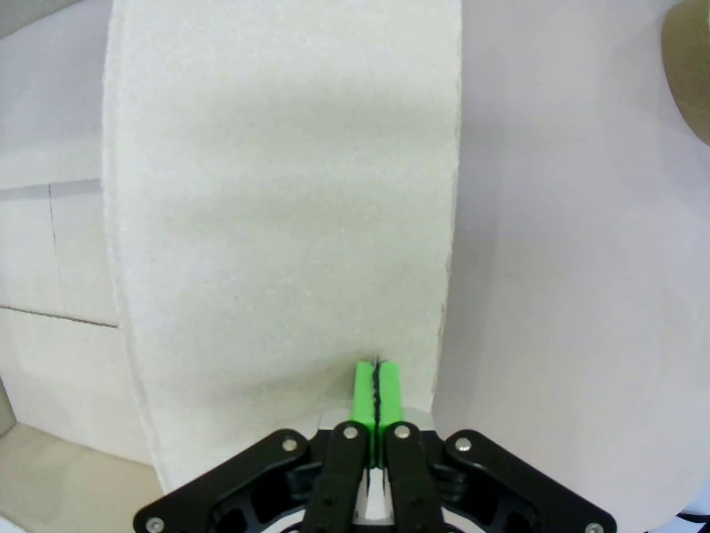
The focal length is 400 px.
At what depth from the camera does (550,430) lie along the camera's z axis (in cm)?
23.2

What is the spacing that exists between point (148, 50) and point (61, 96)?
14.3 centimetres

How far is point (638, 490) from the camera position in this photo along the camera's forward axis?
0.245m

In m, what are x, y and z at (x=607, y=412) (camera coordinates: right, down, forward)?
(0.182, 0.094, 0.226)

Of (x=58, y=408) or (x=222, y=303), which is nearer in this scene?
(x=222, y=303)

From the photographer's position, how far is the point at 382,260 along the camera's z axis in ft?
0.470

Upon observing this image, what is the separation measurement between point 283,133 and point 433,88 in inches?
2.11

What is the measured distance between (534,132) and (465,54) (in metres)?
0.053

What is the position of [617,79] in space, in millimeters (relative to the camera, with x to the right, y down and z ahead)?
(153, -111, 168)

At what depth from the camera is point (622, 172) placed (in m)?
0.183

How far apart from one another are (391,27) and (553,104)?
0.366 ft

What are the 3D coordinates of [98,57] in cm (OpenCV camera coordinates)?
(-15.0, -13.4, 18.7)

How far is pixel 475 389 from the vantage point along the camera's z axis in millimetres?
227

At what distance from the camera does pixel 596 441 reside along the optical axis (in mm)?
233

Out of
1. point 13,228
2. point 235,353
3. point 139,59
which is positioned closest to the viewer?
point 139,59

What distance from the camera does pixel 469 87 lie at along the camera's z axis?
18.1 centimetres

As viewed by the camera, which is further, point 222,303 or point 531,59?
point 531,59

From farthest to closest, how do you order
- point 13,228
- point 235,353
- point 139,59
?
point 13,228, point 235,353, point 139,59

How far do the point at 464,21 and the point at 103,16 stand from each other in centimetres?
21.3

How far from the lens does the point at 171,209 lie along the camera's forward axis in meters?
0.133

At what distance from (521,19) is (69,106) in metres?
0.271

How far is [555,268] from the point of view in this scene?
20.3 cm

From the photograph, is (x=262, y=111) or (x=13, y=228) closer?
(x=262, y=111)
